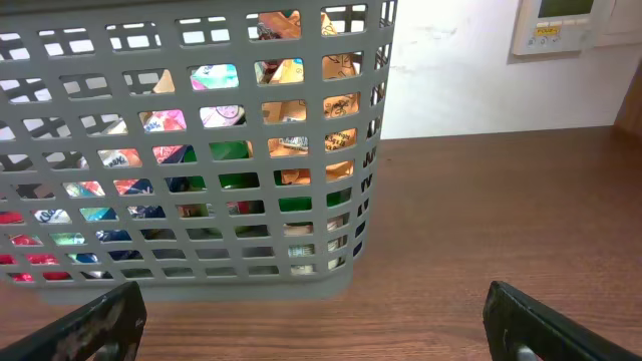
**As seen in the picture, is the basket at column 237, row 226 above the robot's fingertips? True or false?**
true

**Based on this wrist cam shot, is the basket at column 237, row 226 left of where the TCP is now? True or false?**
true

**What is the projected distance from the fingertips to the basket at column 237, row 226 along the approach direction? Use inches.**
5 in

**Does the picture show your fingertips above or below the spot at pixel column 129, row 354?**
above

